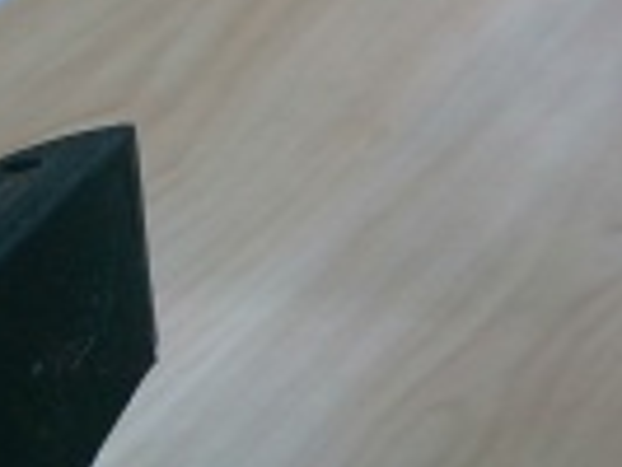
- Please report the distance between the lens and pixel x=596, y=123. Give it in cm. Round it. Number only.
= 24
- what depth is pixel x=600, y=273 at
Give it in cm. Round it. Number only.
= 22
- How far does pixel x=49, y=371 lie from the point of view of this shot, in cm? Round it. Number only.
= 9
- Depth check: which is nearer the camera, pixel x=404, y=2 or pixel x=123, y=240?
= pixel x=123, y=240
